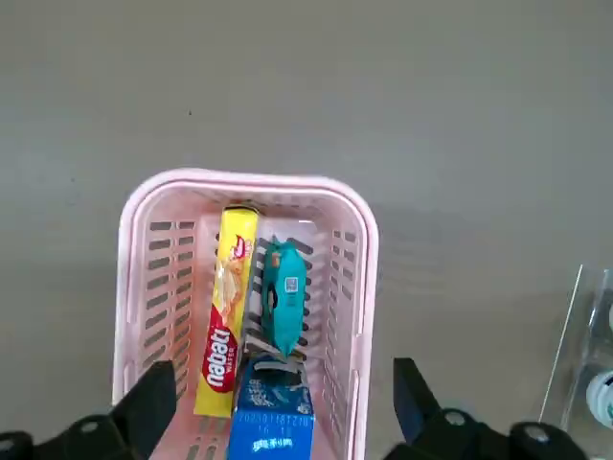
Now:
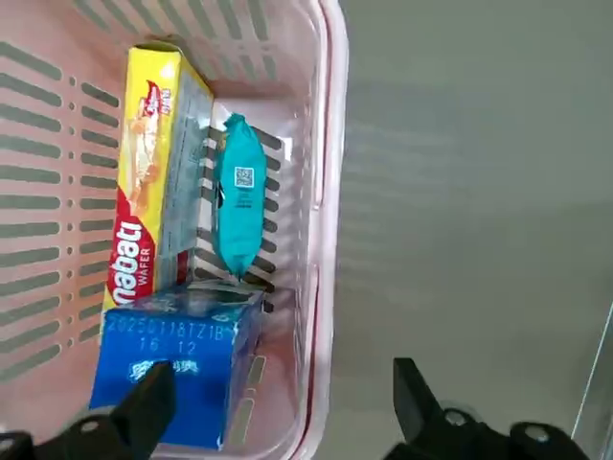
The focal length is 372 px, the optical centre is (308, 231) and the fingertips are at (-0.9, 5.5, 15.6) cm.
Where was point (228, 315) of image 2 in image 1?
[305, 406]
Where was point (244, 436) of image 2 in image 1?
out of view
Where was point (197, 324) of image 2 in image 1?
[291, 417]
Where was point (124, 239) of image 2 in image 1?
[217, 341]
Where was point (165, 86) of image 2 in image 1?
[247, 237]
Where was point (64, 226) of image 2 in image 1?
[168, 327]
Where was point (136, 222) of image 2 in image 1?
[226, 330]
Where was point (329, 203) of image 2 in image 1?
[367, 334]
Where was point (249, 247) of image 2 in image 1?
[294, 334]
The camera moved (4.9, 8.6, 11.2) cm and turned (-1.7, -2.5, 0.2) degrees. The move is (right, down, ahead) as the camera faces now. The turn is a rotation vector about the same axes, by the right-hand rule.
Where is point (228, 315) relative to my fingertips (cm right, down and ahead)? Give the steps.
Match in image 1: (305, 406)
Lens distortion: small
With the camera's turn undone = (305, 406) rotated by (1.7, 2.5, -0.2) degrees = (322, 393)
Parallax in x = 322 - 228 = 94 px
Pixels from centre = 322 - 308 = 14 px
Depth = (focal length * move right - pixels from centre * move ahead) / parallax = (372 * 4.9 - 14 * 11.2) / 94 = (1822.8 - 156.8) / 94 = 1666 / 94 = 17.7 cm
Right of the camera = (x - centre x) * depth / focal length = (228 - 308) * 17.7 / 372 = -3.8 cm
Down from the camera = (y - centre y) * depth / focal length = (315 - 231) * 17.7 / 372 = 4.0 cm
From the fingertips = (right, down, depth) - fingertips = (-3.8, 4.0, 17.7) - (-0.9, 5.5, 15.6) = (-2.9, -1.5, 2.1) cm
Is that point where the fingertips would close? no
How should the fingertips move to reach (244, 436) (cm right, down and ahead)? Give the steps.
Match in image 1: out of view, so can't triangulate
Depth ~ 21.5 cm
Right of the camera ~ -3.7 cm
Down from the camera ~ 12.0 cm
From the fingertips = (right, down, depth) - fingertips = (-3.7, 12.0, 21.5) - (-0.9, 5.5, 15.6) = (-2.8, 6.5, 5.9) cm
Is that point where the fingertips would close? no
